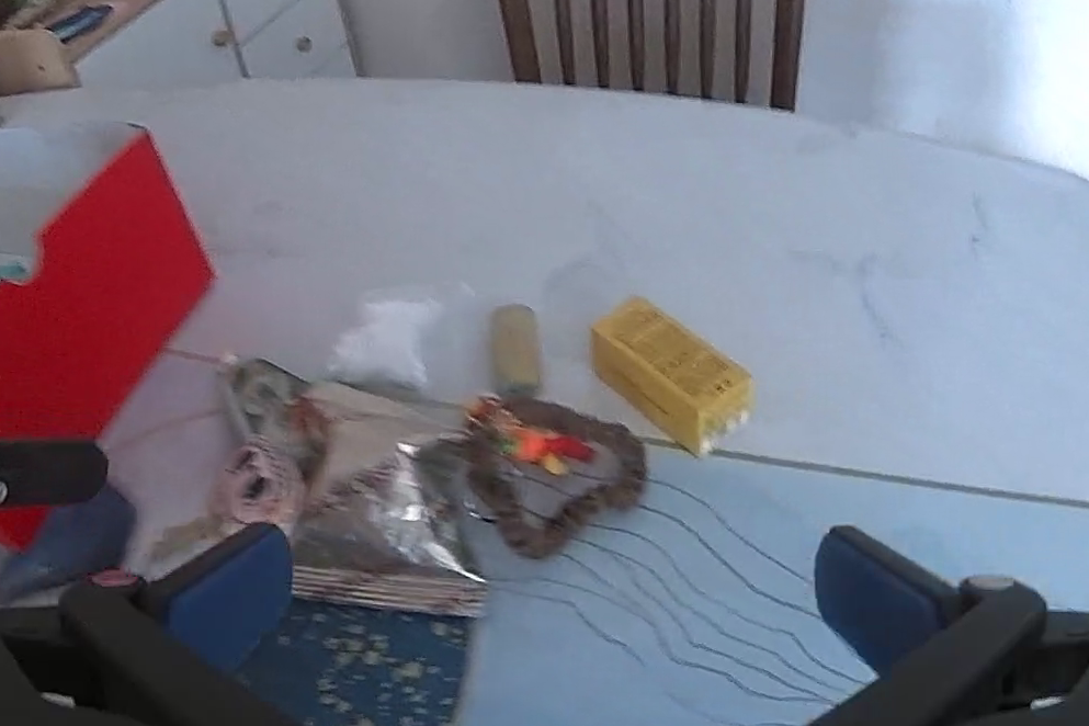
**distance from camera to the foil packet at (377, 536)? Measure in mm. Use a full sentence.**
The range from the camera to the foil packet at (377, 536) is 297 mm.

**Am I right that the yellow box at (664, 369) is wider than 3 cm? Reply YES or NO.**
YES

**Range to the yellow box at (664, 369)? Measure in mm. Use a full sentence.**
Looking through the camera, the yellow box at (664, 369) is about 337 mm away.

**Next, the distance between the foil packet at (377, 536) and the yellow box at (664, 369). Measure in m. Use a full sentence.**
The distance of the foil packet at (377, 536) from the yellow box at (664, 369) is about 0.134 m.

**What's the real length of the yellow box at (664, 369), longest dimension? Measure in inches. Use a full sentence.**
The actual length of the yellow box at (664, 369) is close to 2.9 in.

